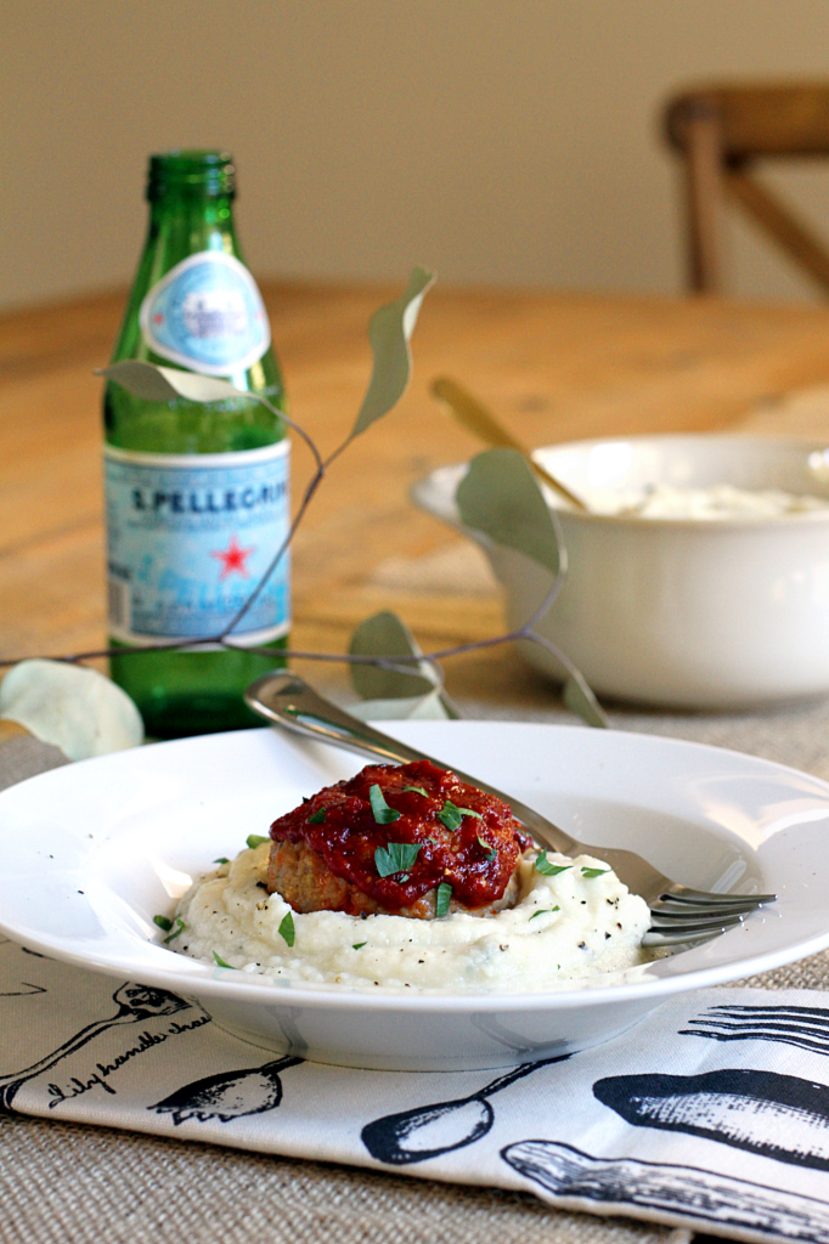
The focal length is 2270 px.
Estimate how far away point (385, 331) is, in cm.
69.3
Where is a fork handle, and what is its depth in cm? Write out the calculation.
Pixel: (372, 742)
Endpoints: (251, 685), (581, 844)
Apparent span = sqrt((581 - 251)**2 + (844 - 685)**2) = 366 px
Real span ~ 11.2 cm
Depth = focal length * real span / apparent span = 2270 * 11.2 / 366 = 69.5 cm
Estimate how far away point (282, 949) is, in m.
0.566
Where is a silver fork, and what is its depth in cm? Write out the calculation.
Pixel: (626, 865)
Endpoints: (253, 685), (731, 925)
Apparent span = sqrt((731 - 253)**2 + (925 - 685)**2) = 535 px
Real span ~ 15.1 cm
Depth = focal length * real span / apparent span = 2270 * 15.1 / 535 = 64.1 cm
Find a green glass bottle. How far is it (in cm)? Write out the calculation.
Pixel: (193, 464)
Endpoints: (193, 733), (198, 151)
Apparent span = sqrt((198 - 193)**2 + (733 - 151)**2) = 582 px
Real span ~ 19.7 cm
Depth = focal length * real span / apparent span = 2270 * 19.7 / 582 = 76.8 cm
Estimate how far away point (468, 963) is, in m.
0.554
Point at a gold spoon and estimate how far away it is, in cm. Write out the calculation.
Pixel: (495, 431)
Endpoints: (433, 379), (587, 512)
Apparent span = sqrt((587 - 433)**2 + (512 - 379)**2) = 203 px
Real span ~ 7.6 cm
Depth = focal length * real span / apparent span = 2270 * 7.6 / 203 = 85.0 cm
